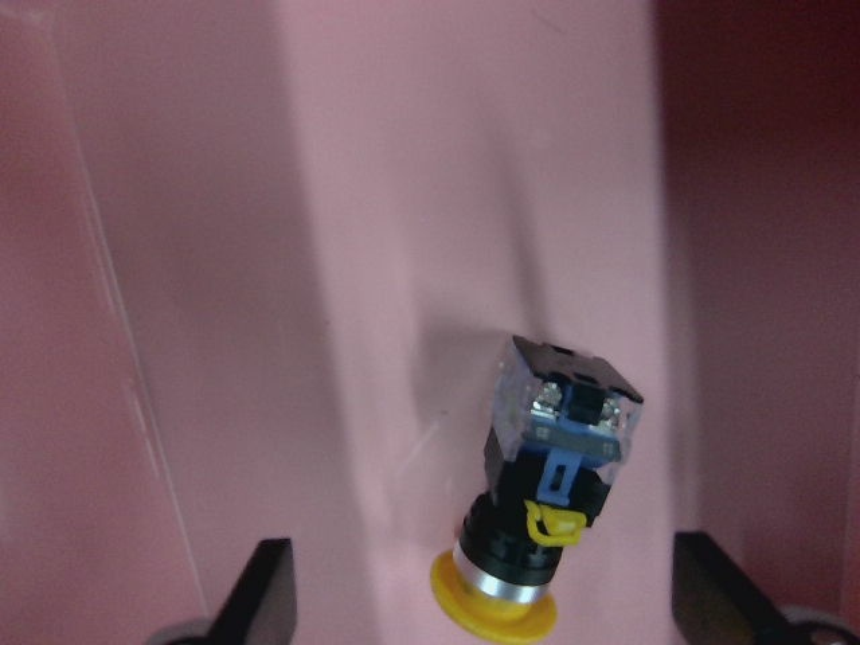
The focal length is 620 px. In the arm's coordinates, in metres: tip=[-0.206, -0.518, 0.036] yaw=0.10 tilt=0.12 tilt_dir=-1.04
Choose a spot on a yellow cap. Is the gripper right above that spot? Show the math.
Yellow cap: pixel (500, 621)
Spot straight below the gripper: (479, 549)
Gap right in the image: about 0.004 m
Gap up in the image: about -0.019 m
Image right, in the arm's axes = (cos(yaw), sin(yaw)) = (cos(0.10), sin(0.10)) = (0.995, 0.100)
Image up, in the arm's axes = (-sin(yaw), cos(yaw)) = (-0.100, 0.995)
Move = gap right * image right + gap up * image up = 0.004 * (0.995, 0.100) + (-0.019) * (-0.100, 0.995) = (0.006, -0.019) m
New position = tip + move = (-0.206, -0.518) + (0.006, -0.019) = (-0.200, -0.537) m
Distance to move = sqrt(0.006^2 + (-0.019)^2) = 0.01992 m
Lined up (within 0.02 m)? 0.01992 < 0.02, so yes
